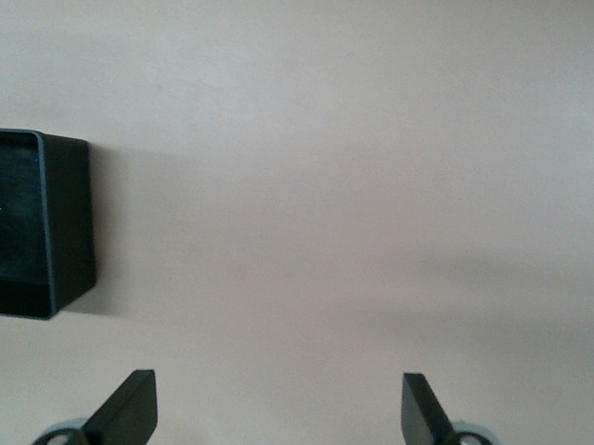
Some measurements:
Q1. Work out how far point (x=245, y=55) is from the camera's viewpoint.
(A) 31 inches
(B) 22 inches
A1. (B)

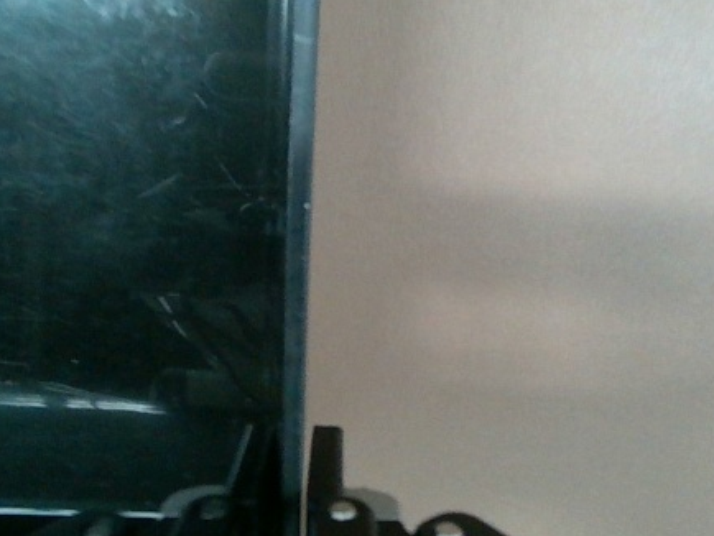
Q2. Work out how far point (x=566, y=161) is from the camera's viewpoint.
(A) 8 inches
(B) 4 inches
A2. (A)

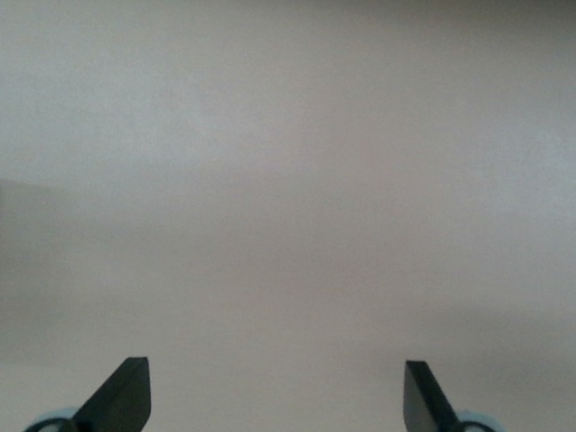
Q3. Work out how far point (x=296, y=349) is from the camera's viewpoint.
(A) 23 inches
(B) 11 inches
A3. (A)

